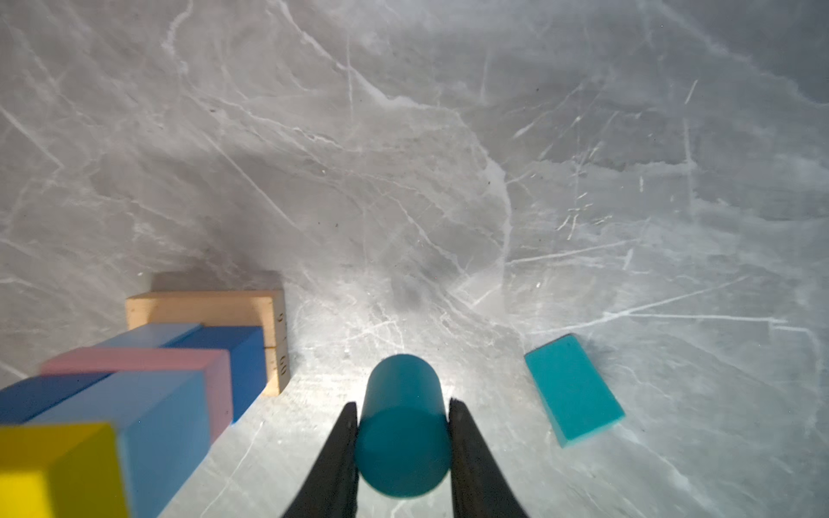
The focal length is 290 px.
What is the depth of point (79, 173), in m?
0.155
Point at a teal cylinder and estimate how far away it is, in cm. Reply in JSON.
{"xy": [404, 448], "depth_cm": 8.4}
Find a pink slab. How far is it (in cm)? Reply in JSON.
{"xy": [82, 360], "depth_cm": 10.6}
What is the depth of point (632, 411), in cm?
16.6
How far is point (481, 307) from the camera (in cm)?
16.0
